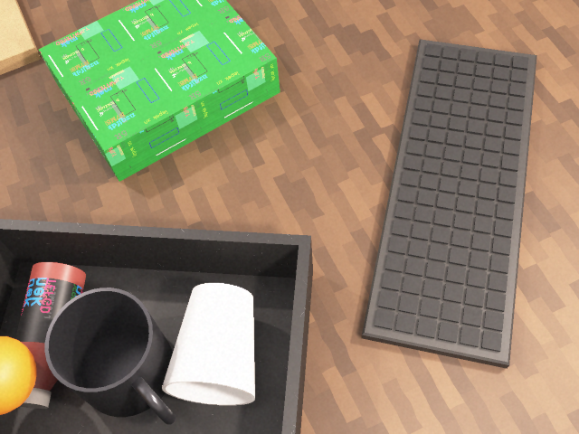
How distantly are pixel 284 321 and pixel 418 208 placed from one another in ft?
0.561

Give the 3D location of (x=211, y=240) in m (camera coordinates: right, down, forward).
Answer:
(-0.068, 0.021, 0.600)

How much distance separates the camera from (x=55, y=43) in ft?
2.436

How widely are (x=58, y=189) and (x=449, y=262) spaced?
0.407 m

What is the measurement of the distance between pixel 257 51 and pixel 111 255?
0.853ft

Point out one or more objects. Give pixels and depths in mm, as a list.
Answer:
- cup [214,348]: 551 mm
- box [160,77]: 712 mm

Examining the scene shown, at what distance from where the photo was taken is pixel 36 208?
71.3cm

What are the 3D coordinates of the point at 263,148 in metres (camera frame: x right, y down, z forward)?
(-0.028, -0.073, 0.733)

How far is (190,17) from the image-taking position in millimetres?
750

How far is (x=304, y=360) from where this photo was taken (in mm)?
591

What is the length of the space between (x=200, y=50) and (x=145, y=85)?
7.1cm

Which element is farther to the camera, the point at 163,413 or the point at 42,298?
the point at 42,298

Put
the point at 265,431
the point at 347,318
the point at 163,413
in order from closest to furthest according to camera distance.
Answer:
1. the point at 163,413
2. the point at 265,431
3. the point at 347,318

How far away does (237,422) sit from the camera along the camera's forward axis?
0.594 meters

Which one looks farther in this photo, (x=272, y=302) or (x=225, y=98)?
(x=225, y=98)

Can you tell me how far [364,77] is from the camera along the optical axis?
0.772 metres

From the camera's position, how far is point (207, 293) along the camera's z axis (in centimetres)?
58.2

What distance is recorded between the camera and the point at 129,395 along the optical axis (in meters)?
0.556
